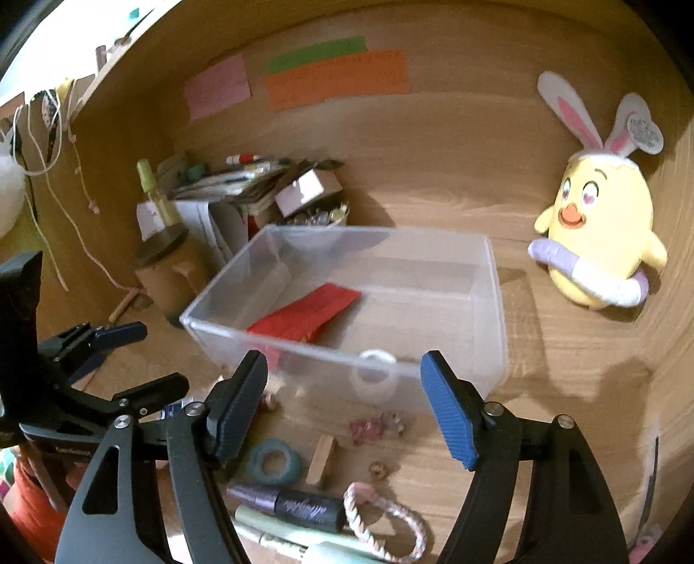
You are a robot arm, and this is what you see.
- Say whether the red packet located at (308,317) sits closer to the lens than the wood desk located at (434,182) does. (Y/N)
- Y
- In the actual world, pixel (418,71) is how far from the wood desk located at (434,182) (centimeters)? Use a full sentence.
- Measured point to point, pixel (418,71) and the wood desk located at (434,182) are 15.9 centimetres apart.
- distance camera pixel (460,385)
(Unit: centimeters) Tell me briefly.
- Looking through the camera, pixel (460,385) is about 8.4 centimetres away.
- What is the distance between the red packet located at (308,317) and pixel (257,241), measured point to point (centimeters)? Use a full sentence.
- A straight line from the red packet located at (308,317) to pixel (257,241) would be 11.2 centimetres long.
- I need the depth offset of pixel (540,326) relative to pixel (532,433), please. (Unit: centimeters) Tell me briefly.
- Relative to pixel (532,433), pixel (540,326) is further back by 16.4 centimetres.
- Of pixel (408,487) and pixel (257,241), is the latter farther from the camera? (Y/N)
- Y
